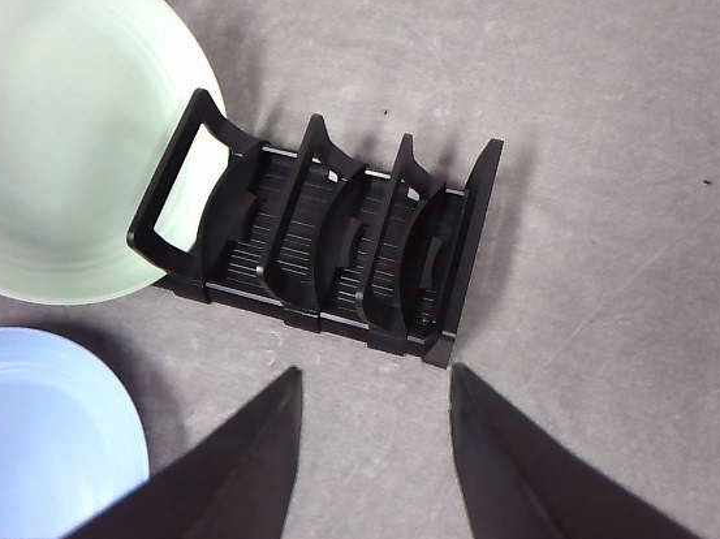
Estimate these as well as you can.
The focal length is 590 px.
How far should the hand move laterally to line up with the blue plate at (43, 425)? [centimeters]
About 20.0 cm to the left.
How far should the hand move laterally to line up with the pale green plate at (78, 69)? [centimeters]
About 17.8 cm to the left.
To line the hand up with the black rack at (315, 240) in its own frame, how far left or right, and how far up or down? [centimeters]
It's 3.6 cm to the left and 5.5 cm down.
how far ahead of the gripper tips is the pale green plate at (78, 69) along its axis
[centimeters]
I'd say 26.6 cm.
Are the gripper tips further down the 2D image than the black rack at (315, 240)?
Yes.
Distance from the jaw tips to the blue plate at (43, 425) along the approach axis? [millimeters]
189 mm from the fingertips.
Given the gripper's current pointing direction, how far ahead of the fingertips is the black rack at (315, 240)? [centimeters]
Roughly 22.9 cm ahead of the tips.
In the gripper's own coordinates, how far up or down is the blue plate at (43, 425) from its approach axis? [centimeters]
In the gripper's own frame, the vertical correction needed to align with the blue plate at (43, 425) is 15.9 cm down.
